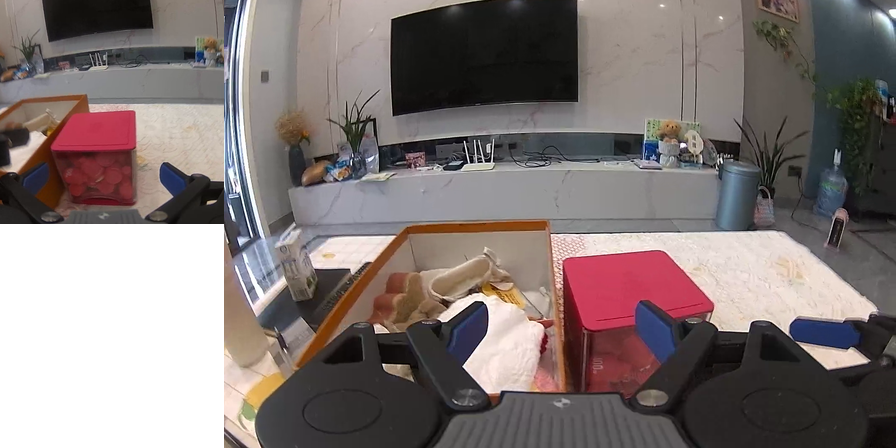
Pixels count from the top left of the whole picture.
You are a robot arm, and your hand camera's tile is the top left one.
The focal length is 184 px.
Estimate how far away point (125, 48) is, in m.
1.872
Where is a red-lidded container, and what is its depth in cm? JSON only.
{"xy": [98, 153], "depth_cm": 21.4}
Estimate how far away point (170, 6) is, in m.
1.510
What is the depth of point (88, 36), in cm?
190.4
